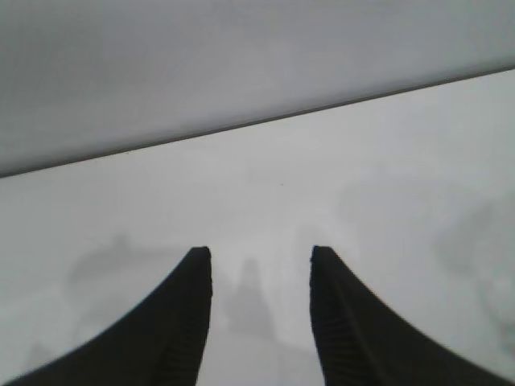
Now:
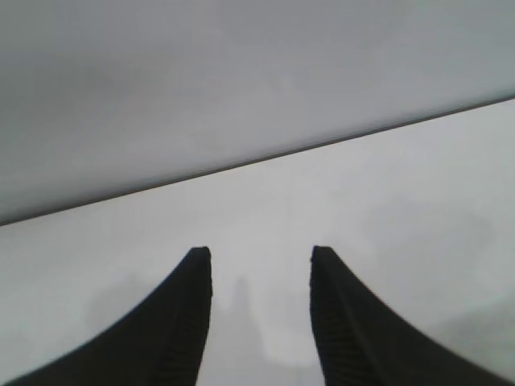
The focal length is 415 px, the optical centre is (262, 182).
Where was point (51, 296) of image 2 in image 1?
[16, 269]
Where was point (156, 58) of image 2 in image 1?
out of view
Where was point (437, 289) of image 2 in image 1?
[467, 273]
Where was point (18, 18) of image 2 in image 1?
out of view
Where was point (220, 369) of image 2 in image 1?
[215, 359]
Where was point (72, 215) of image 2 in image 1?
[43, 175]
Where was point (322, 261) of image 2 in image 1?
on the gripper
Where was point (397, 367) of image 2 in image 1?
on the gripper
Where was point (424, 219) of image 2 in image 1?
[454, 193]
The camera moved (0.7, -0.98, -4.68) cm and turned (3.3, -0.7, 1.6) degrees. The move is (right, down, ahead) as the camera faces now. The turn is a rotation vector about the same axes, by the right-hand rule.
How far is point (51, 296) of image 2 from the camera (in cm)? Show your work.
Same point in image 1: (16, 269)
Lens distortion: small
With the camera's turn undone = (16, 269) rotated by (-3.3, 0.7, -1.6) degrees = (22, 300)
Parallax in x = 22 - 51 = -29 px
Pixels from centre = 22 - 262 = -240 px
Depth = (focal length * move right - pixels from centre * move ahead) / parallax = (415 * 0.7 - (-240) * (-4.68)) / (-29) = (290.5 - 1123.2) / (-29) = -832.7 / (-29) = 28.7 cm
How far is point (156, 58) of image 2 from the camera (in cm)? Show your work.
Same point in image 1: out of view, so can't triangulate
Depth by eye ~ 21.7 cm
